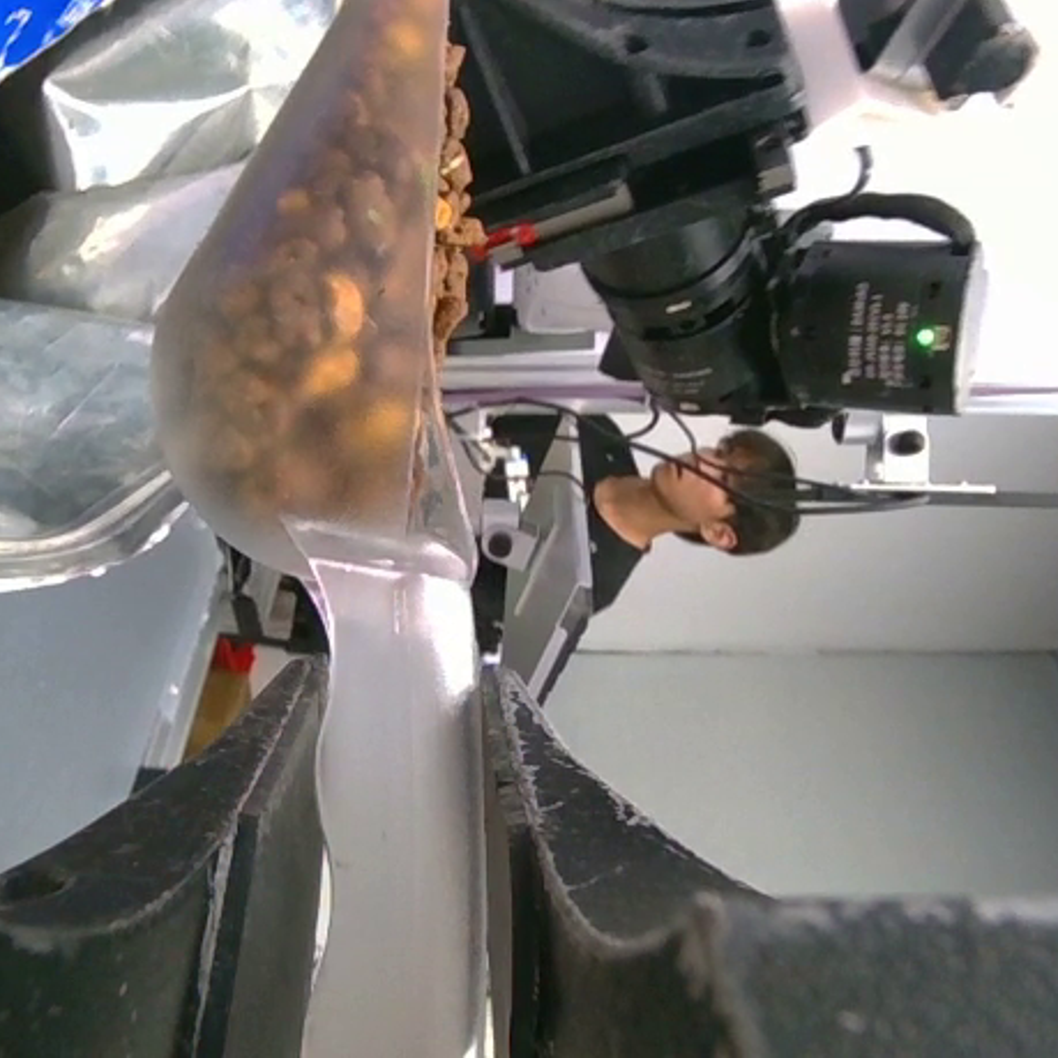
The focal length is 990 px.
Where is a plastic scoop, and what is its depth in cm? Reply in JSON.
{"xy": [303, 436], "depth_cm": 12.5}
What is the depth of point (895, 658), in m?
3.405
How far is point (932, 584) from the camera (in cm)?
312.1
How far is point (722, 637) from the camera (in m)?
3.449
